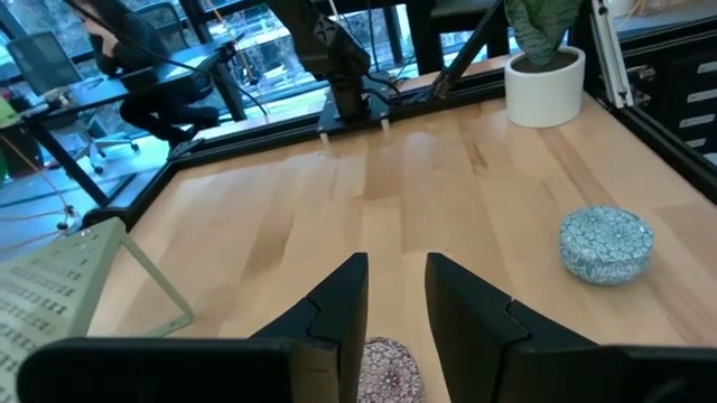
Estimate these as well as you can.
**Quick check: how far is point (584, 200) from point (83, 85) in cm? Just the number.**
287.9

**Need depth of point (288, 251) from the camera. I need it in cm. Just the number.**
44.0

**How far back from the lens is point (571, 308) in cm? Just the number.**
29.2

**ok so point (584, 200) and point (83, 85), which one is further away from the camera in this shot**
point (83, 85)

